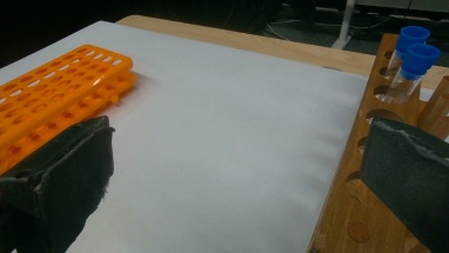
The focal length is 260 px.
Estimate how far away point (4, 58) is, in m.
0.982
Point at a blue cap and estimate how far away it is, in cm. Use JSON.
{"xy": [413, 34], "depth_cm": 17.5}
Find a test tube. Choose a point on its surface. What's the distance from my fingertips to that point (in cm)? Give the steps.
Where the fingertips would meet: at (230, 126), depth ≈ 11.2 cm
Test tube: at (422, 55), depth ≈ 15.4 cm
Ahead = object depth - fingertip depth = 15.4 - 11.2 = 4.2 cm
Right of the fingertips ≈ 12.1 cm
Down from the fingertips ≈ -4.0 cm
Distance = sqrt(ahead^2 + right^2 + down^2) = sqrt(4.2^2 + 12.1^2 + (-4.0)^2) = 13.4 cm
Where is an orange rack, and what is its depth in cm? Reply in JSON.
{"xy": [15, 117], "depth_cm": 28.9}
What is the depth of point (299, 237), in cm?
20.2
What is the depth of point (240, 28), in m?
1.683
